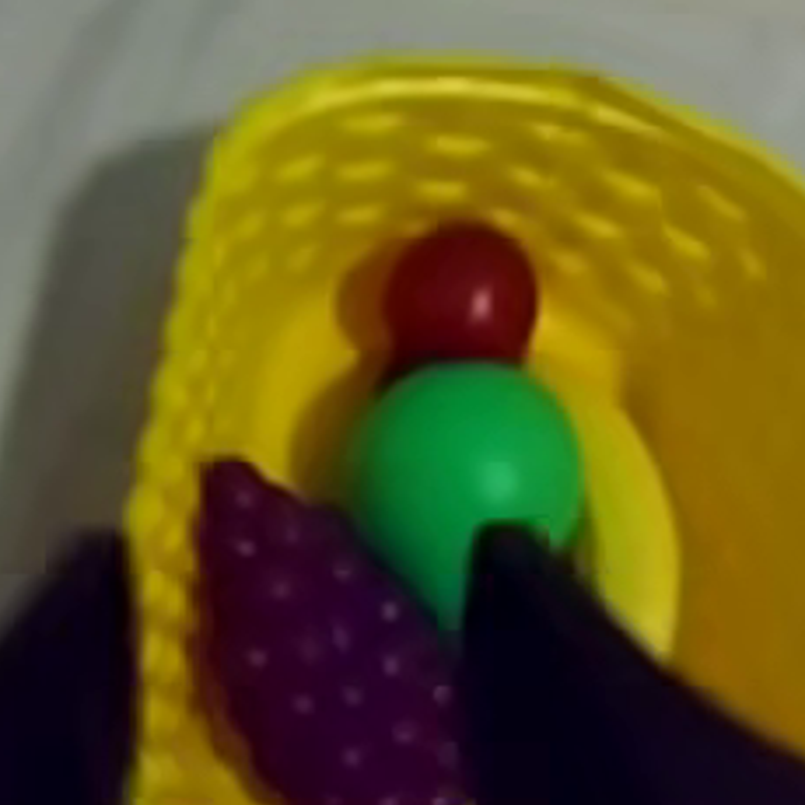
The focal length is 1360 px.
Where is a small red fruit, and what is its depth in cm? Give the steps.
Location: (463, 292)
Endpoints: (378, 303), (538, 286)
Size in the image = √((538 - 378)² + (303 - 286)²) = 161 px
Actual size ≈ 5.2 cm
Depth = focal length × actual size / size in the image = 1360 × 5.2 / 161 = 43.9 cm
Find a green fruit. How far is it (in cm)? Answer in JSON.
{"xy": [470, 474], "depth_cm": 38.0}
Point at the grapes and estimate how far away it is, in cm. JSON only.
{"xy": [323, 663], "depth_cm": 31.9}
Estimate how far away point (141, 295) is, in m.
0.463
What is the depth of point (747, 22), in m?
0.544
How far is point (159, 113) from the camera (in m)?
0.495
